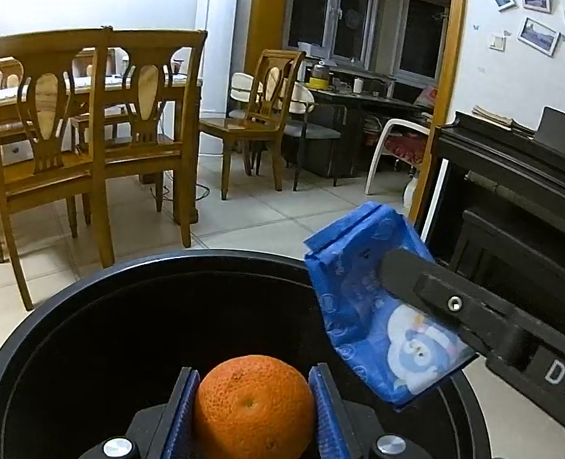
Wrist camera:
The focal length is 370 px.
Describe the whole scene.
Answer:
A gripper holds an orange fruit over a large round black container, while a blue packet with a cartoon figure on it is held by a dark arm at the right. Behind them is a room with a light tiled floor, wooden chairs around a table, and a black piano against the right wall. Farther back, more chairs and a cluttered dark desk stand by some windows.
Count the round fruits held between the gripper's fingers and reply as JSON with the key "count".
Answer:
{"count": 1}
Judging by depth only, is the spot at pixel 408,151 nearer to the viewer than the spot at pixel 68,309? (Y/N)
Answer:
N
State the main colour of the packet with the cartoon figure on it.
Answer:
Bright blue
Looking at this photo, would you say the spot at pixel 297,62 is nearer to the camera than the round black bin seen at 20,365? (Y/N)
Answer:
N
